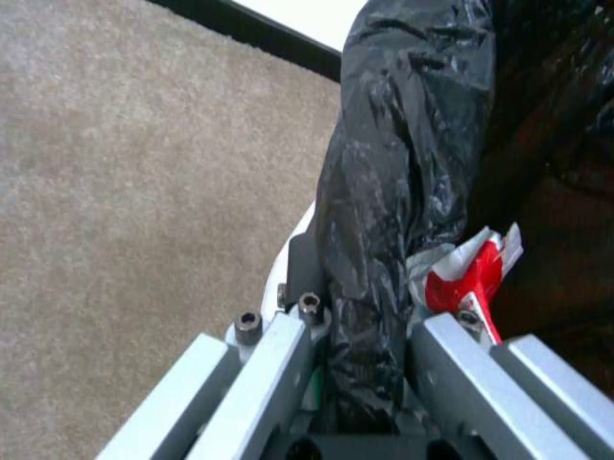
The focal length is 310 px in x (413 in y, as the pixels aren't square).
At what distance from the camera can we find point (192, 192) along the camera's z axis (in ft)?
1.47

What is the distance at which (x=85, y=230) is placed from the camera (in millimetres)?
377

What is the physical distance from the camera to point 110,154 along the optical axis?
0.41 m

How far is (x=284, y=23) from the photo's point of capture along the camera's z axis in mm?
555

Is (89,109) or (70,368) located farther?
(89,109)

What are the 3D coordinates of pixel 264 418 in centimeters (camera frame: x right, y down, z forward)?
(-0.9, 3.0, 6.6)

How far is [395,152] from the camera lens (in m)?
0.09

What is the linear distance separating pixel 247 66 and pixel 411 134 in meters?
0.52

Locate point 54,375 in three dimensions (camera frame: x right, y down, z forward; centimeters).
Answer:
(-26.6, 11.8, 32.6)

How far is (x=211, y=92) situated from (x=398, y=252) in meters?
0.49

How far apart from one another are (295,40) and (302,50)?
2.0 centimetres

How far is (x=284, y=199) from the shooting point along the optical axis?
0.51 m

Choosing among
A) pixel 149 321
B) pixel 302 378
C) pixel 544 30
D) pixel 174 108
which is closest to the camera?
pixel 302 378

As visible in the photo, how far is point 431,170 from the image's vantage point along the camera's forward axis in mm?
96

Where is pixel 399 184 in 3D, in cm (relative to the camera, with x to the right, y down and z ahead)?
(2.7, -0.9, 9.0)

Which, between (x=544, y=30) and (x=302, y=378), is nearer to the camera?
(x=302, y=378)

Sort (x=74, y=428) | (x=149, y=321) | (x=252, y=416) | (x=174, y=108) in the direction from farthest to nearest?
(x=174, y=108) > (x=149, y=321) > (x=74, y=428) > (x=252, y=416)

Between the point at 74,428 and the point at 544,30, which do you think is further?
the point at 74,428

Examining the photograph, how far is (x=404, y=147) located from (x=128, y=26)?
537mm

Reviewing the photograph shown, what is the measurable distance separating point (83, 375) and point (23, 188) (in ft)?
0.59

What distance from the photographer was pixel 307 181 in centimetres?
54.1

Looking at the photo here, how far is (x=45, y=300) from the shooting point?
0.34 m

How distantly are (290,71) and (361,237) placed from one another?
1.824 ft
